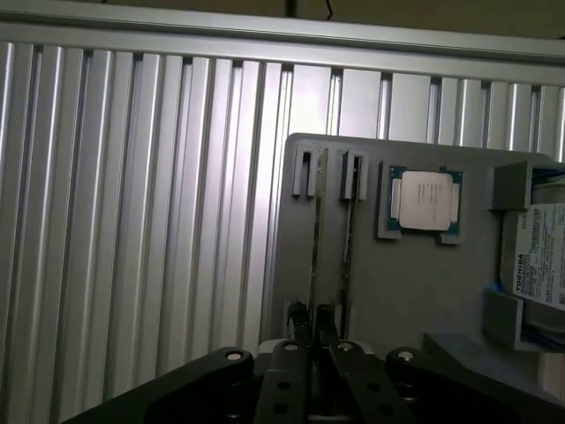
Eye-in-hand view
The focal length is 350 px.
What's the distance from my viewpoint to the square processor chip @ [425, 200]?
0.251 meters
dist the spot at pixel [72, 276] to the square processor chip @ [425, 200]?
0.276 meters
Estimate how far from the lens the spot at pixel [389, 215] is.
0.255 meters
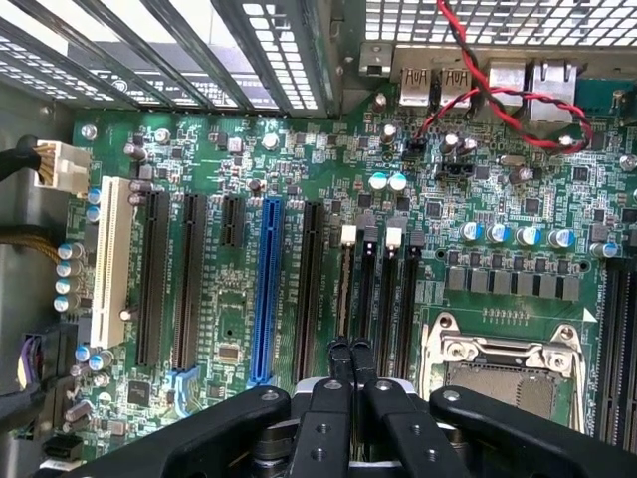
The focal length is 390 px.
What's the distance from my viewpoint to the processor socket @ [508, 363]?
0.185 meters
dist the motherboard @ [239, 149] to the processor socket @ [508, 363]?
0.168 meters
Estimate how far from the lens the spot at pixel [251, 354] is.
0.193 meters
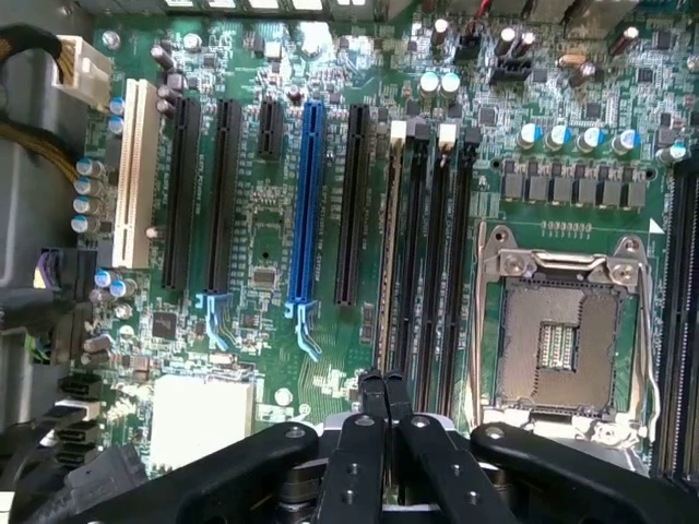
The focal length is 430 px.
What's the distance from my viewpoint to the spot at pixel [34, 478]?
0.196 meters
dist the ram @ [390, 251] to the bare CPU socket @ [556, 349]?
0.085 meters
Estimate how far from the lens the bare CPU socket @ [556, 349] is.
0.188 meters
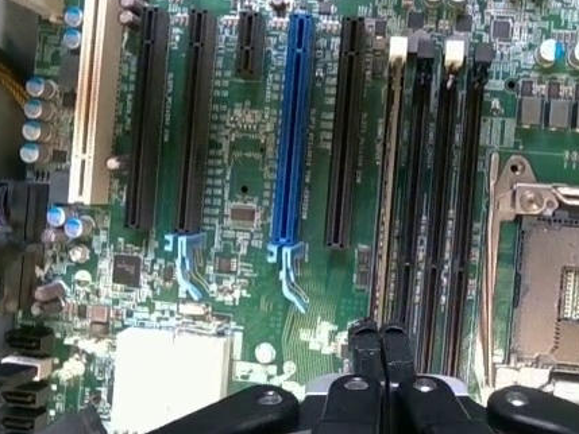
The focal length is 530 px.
What's the distance from my viewpoint to the black motherboard @ [311, 132]?
0.212 meters
dist the spot at pixel [101, 30] to the black motherboard @ [311, 132]?
0.091 meters
Estimate how far from the lens the spot at pixel [451, 50] is.
0.183 meters
